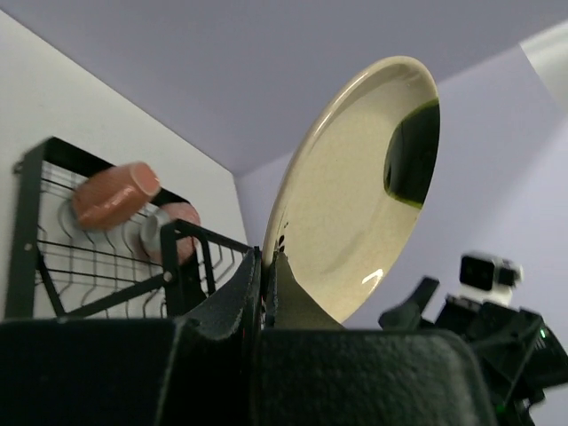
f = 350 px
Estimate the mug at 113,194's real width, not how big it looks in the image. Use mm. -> 75 mm
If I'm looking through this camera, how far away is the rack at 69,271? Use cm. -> 45.6 cm
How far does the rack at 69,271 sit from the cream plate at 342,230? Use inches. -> 16.4 in
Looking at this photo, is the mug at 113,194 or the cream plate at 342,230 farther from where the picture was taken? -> the mug
